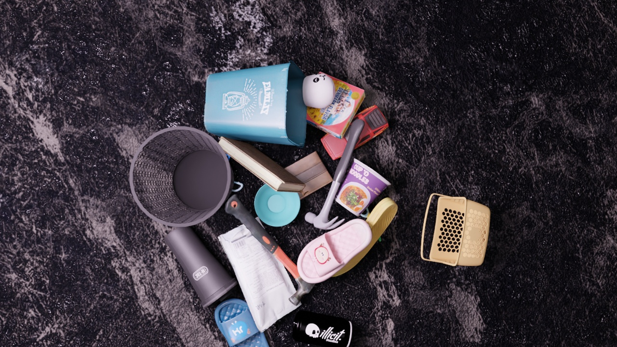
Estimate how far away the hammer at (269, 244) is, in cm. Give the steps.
Opposite edges: (225, 205), (304, 295)
Physical span across the line of sight: about 31.1 cm
Span in pixels = sqrt((304 - 225)^2 + (295 - 205)^2) = 120 px
Focal length: about 440 px
Depth = focal length * physical span / span in pixels = 440 * 31.1 / 120 = 114.0 cm
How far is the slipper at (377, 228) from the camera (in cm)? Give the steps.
Opposite edges: (390, 198), (338, 276)
Physical span across the line of sight: about 25.1 cm
Span in pixels = sqrt((390 - 338)^2 + (276 - 198)^2) = 94 px
Depth = focal length * physical span / span in pixels = 440 * 25.1 / 94 = 117.5 cm
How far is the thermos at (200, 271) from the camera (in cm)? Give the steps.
Opposite edges: (172, 230), (222, 296)
Physical span across the line of sight: about 21.4 cm
Span in pixels = sqrt((222 - 172)^2 + (296 - 230)^2) = 83 px
Depth = focal length * physical span / span in pixels = 440 * 21.4 / 83 = 113.4 cm
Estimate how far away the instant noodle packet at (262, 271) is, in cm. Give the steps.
Opposite edges: (239, 225), (280, 318)
Physical span across the line of sight: about 26.8 cm
Span in pixels = sqrt((280 - 239)^2 + (318 - 225)^2) = 102 px
Depth = focal length * physical span / span in pixels = 440 * 26.8 / 102 = 115.6 cm
